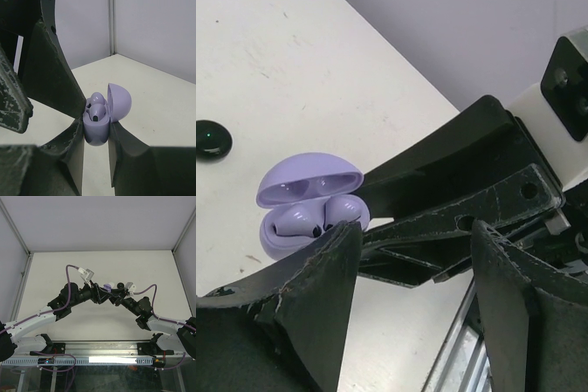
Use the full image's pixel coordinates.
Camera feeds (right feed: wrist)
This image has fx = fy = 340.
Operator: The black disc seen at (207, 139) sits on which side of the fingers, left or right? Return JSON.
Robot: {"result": "left"}
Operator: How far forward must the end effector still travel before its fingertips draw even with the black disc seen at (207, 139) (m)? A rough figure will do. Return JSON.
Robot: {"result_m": 0.19}
